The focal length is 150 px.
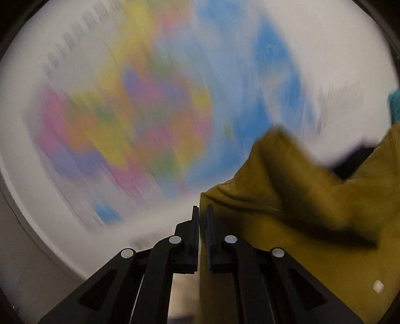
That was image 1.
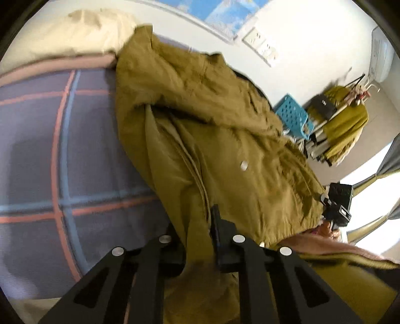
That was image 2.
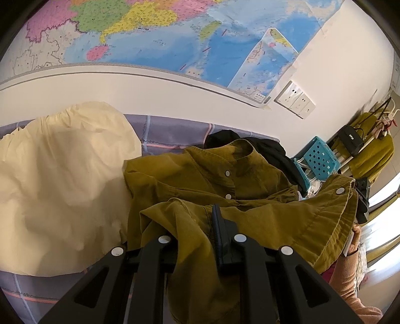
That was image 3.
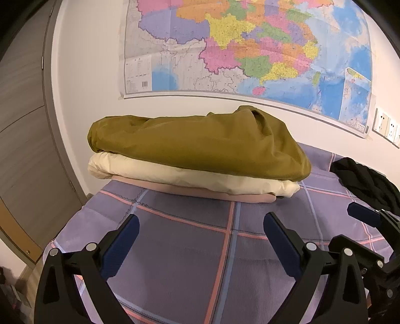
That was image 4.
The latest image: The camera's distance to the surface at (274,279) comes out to 13.3 cm.
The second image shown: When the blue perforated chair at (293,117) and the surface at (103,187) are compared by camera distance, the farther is the blue perforated chair at (293,117).
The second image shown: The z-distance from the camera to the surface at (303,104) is 101.1 cm.
